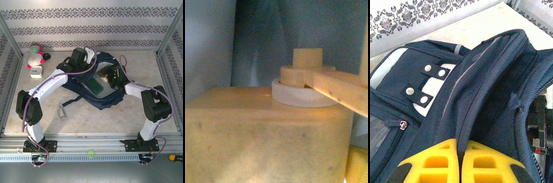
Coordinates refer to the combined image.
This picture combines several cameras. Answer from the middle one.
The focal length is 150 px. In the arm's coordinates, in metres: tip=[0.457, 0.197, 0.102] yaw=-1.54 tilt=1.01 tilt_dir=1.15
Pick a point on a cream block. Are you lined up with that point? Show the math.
Cream block: at (260, 129)
Going straight down, the gripper lands at: (268, 153)
Gap right in the image ≈ 0.021 m, after correcting for the viewing angle (in raw pixels, the point is left of the landing spot)
Gap up in the image ≈ 0.023 m
Image right, in the arm's axes = (cos(yaw), sin(yaw)) = (cos(-1.54), sin(-1.54)) = (0.031, -1.000)
Image up, in the arm's axes = (-sin(yaw), cos(yaw)) = (1.000, 0.031)
Move = gap right · image right + gap up · image up = 0.021 · (0.031, -1.000) + 0.023 · (1.000, 0.031) = (0.024, -0.020) m
Goal = tip + move = (0.457, 0.197) + (0.024, -0.020) = (0.481, 0.177) m
Length of the move = √(0.024² + (-0.020)²) = 0.031 m
Lined up (within 0.02 m)? 0.031 ≥ 0.02, so no
